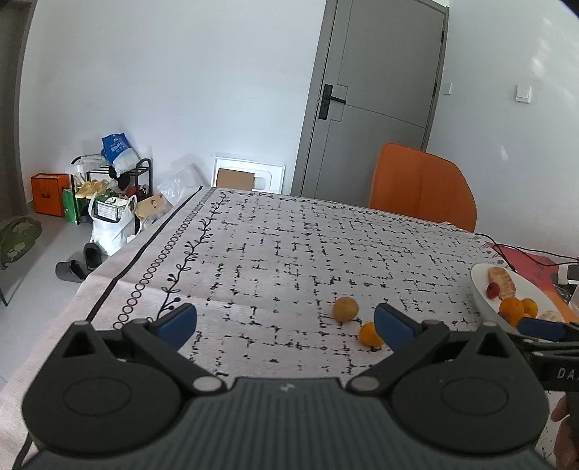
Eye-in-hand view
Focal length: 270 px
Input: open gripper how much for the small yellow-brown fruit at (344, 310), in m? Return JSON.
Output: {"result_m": 0.027}
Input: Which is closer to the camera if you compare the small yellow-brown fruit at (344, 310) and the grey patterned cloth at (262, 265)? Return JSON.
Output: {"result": "small yellow-brown fruit"}
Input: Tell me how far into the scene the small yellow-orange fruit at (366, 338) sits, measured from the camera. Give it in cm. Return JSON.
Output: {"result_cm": 23.0}
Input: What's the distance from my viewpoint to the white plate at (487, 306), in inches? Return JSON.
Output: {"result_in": 10.0}
